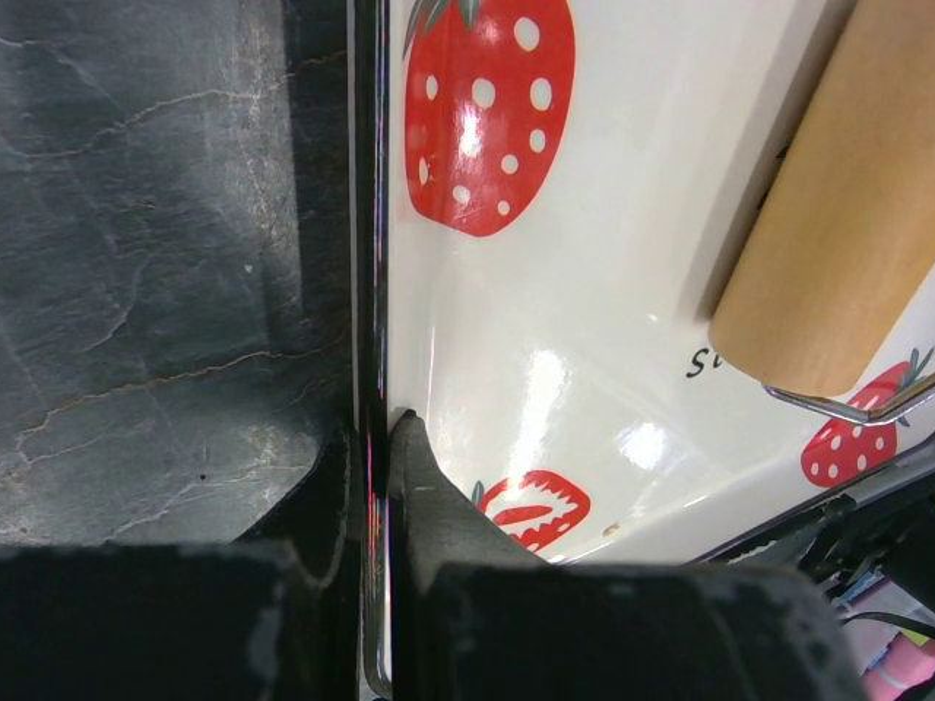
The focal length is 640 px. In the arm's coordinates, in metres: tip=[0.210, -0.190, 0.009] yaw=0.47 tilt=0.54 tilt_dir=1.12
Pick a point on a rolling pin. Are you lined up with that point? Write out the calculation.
Rolling pin: at (890, 159)
Spot straight below the gripper: (371, 421)
Offset right in the image ≈ 0.118 m
Offset up in the image ≈ 0.056 m
Image right, in the arm's axes = (cos(yaw), sin(yaw)) = (cos(0.47), sin(0.47)) = (0.892, 0.453)
Image up, in the arm's axes = (-sin(yaw), cos(yaw)) = (-0.453, 0.892)
Move = offset right * image right + offset up * image up = 0.118 * (0.892, 0.453) + 0.056 * (-0.453, 0.892) = (0.080, 0.103) m
New position = tip + move = (0.210, -0.190) + (0.080, 0.103) = (0.290, -0.087) m
Length of the move = sqrt(0.080^2 + 0.103^2) = 0.130 m
Lined up (within 0.02 m)? 0.130 >= 0.02, so no
